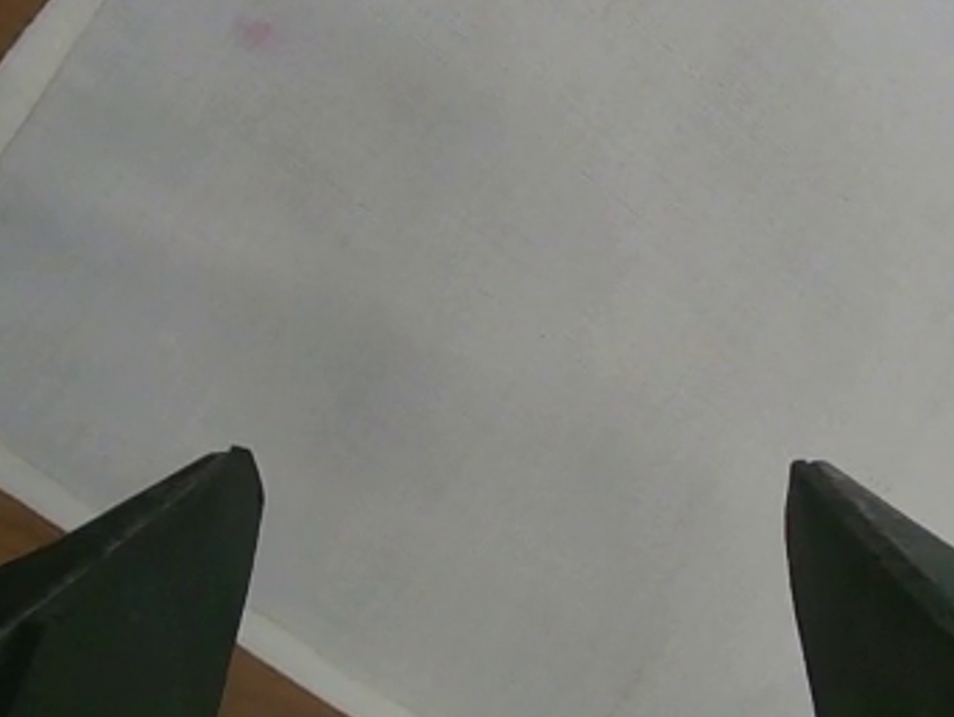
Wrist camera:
How far is the off-white cloth napkin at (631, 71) beyond where the jaws currently end, along the gripper axis?
A) 138mm
B) 79mm
C) 242mm
=> A
Tell me whether the off-white cloth napkin sits left of the fingers.
A) No
B) Yes
=> A
